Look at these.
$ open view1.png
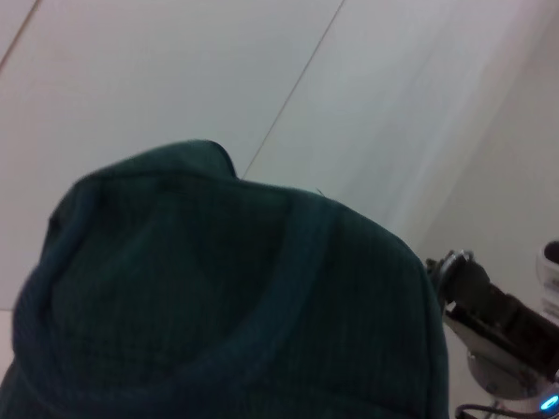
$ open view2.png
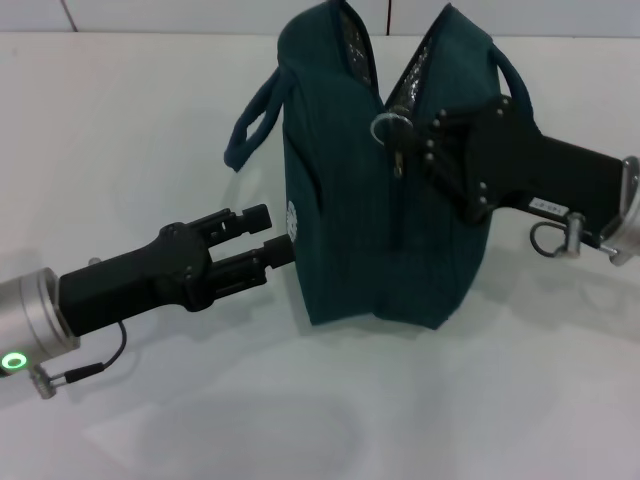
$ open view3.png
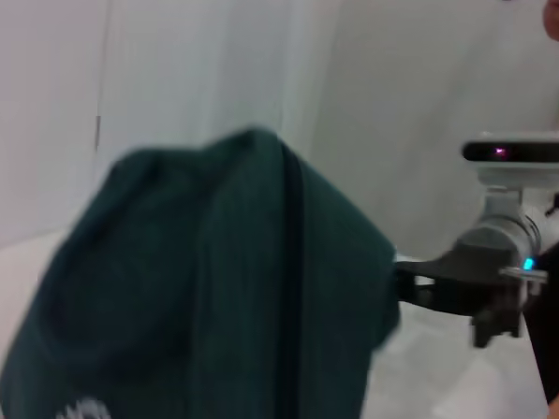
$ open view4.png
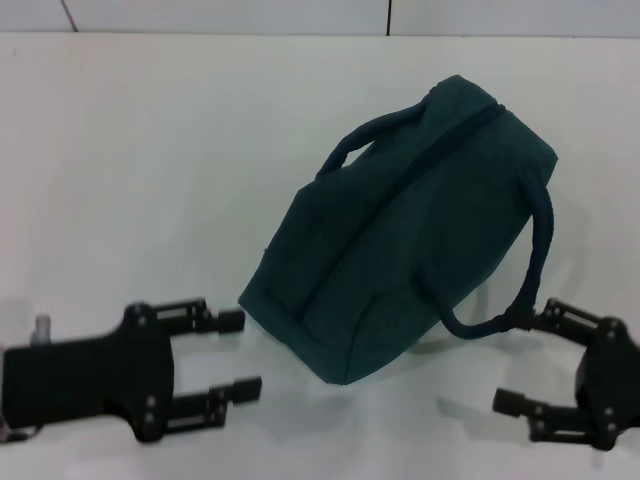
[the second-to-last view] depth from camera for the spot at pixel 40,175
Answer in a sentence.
The spot at pixel 40,175 sits 66.2 cm from the camera.

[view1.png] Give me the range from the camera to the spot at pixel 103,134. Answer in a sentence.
The spot at pixel 103,134 has a depth from the camera of 52.5 cm.

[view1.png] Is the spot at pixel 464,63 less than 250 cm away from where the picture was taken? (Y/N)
Y

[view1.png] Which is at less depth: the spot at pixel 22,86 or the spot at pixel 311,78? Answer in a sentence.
From the camera's viewpoint, the closer of the spot at pixel 22,86 and the spot at pixel 311,78 is the spot at pixel 22,86.

